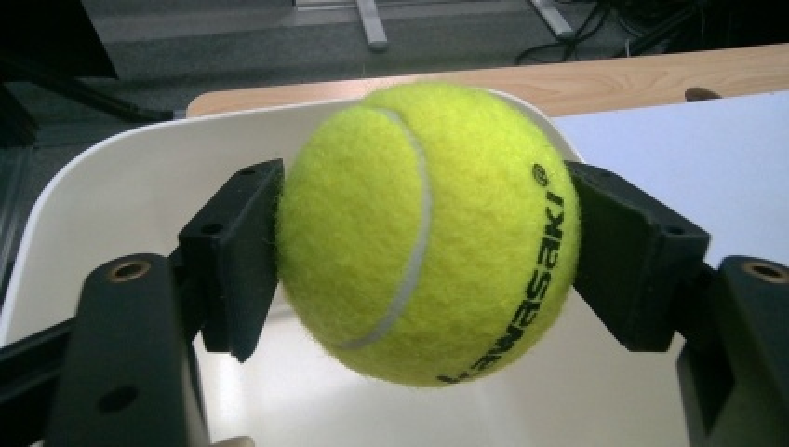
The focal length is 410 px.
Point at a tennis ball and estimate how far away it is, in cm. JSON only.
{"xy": [428, 230], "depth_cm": 5.9}
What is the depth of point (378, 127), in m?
0.064
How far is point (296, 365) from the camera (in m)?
0.235
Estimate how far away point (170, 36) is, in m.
1.378
